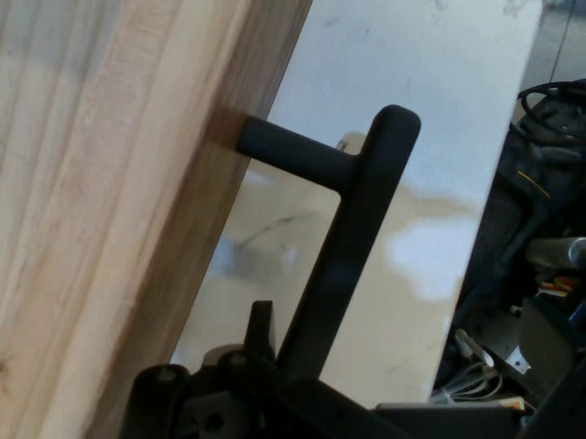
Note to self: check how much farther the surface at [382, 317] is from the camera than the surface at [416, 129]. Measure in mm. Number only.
89

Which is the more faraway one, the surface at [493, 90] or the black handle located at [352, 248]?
surface at [493, 90]

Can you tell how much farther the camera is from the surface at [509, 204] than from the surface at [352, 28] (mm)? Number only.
425

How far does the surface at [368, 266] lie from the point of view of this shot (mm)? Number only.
254

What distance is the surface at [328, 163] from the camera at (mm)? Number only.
170

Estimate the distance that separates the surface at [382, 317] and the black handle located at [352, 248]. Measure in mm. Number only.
97

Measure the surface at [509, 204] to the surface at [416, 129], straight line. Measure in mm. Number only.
558

